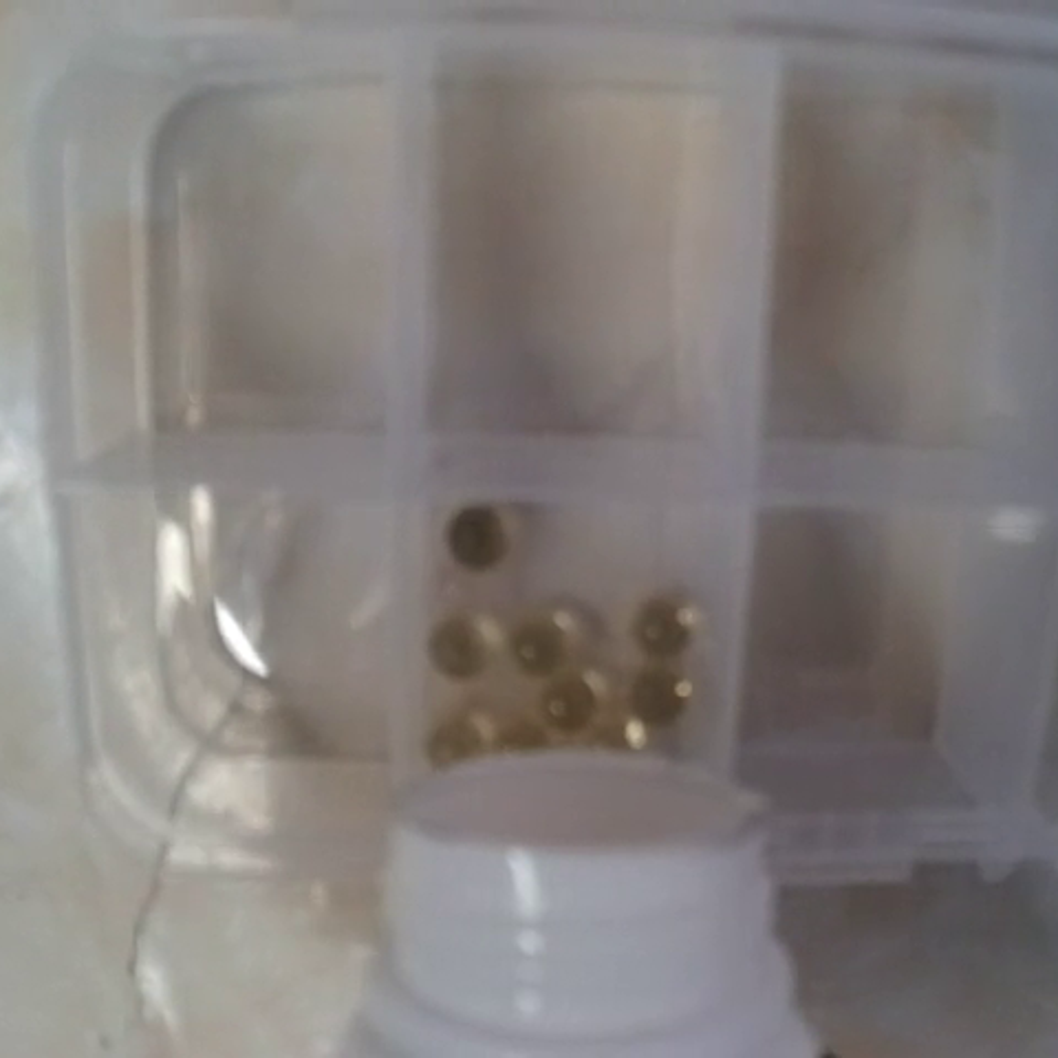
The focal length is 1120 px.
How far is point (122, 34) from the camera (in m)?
0.088
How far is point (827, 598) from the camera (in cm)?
10.2
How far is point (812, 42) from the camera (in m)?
0.090
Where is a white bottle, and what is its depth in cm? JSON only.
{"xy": [576, 898], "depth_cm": 6.1}
